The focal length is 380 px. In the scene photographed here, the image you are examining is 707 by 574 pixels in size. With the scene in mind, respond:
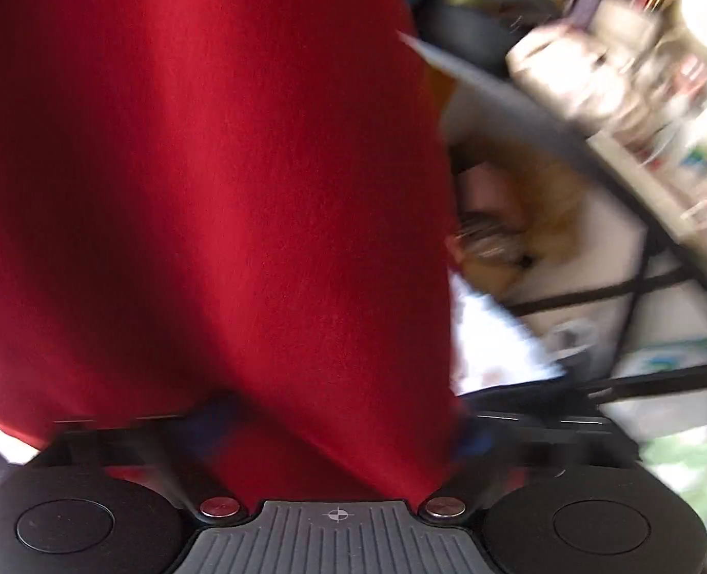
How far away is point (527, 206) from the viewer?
0.840m

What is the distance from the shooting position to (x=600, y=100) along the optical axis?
1.145ft

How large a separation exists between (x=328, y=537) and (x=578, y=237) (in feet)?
2.913

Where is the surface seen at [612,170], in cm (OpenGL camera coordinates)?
(27.8, 12.7, -33.3)

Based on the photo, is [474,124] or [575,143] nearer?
[575,143]

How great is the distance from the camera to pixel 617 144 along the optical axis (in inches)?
14.50

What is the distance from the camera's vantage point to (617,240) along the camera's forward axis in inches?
26.55

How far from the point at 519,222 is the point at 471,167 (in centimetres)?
16.1

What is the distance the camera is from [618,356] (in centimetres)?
47.6

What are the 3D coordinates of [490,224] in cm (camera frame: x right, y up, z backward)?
(27.1, 12.4, -72.6)

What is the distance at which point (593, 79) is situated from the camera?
1.128 ft

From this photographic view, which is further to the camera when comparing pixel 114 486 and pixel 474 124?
pixel 474 124

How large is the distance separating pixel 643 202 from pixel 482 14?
33.0cm

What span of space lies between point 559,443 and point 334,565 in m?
0.060

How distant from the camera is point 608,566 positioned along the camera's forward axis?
0.036m

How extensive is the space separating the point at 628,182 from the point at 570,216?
0.501 meters

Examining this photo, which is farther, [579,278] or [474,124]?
[474,124]

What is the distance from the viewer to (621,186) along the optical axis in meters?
0.329

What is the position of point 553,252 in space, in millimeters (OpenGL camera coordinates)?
(458, 83, -802)

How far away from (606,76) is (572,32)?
0.094 m

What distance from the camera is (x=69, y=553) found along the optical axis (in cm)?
3.5

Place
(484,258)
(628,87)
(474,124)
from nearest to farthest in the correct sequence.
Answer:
1. (628,87)
2. (484,258)
3. (474,124)

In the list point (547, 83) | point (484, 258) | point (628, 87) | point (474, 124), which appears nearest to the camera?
point (628, 87)
